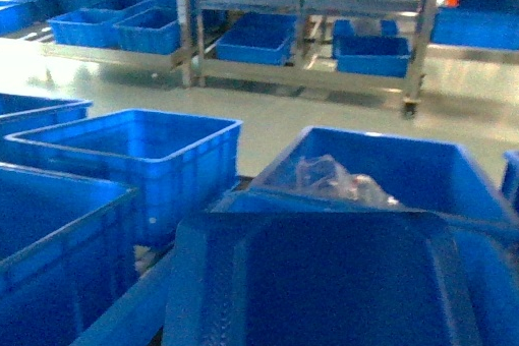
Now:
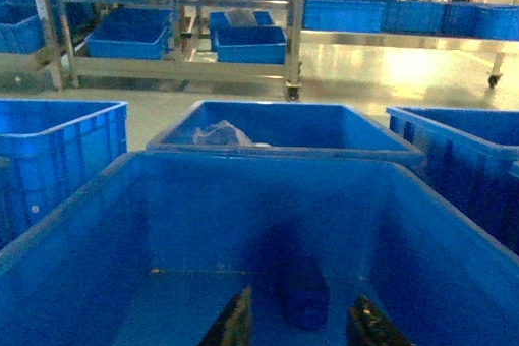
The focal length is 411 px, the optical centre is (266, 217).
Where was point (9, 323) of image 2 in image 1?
out of view
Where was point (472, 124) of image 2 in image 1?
out of view
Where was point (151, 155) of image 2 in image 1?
[253, 196]
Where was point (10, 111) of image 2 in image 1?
[145, 120]
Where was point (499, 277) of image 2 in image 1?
out of view
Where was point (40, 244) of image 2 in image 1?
[151, 292]
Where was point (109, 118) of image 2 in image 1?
[224, 138]
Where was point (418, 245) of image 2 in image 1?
[497, 335]
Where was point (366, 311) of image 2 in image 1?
on the gripper
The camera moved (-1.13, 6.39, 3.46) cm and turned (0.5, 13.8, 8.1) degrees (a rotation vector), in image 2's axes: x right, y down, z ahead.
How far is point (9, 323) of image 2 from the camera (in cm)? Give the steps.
In image 1: out of view, so can't triangulate
Estimated depth ≈ 23.3 cm
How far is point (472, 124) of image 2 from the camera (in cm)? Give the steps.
In image 1: out of view, so can't triangulate
Estimated depth ≈ 95.3 cm
